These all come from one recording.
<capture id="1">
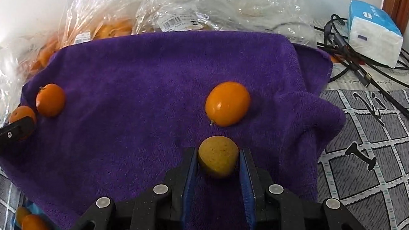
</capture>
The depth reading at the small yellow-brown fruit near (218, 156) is 11 cm.
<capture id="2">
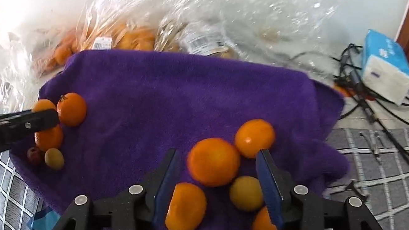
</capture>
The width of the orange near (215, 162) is 4 cm.
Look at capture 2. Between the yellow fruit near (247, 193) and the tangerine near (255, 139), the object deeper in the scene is the tangerine.
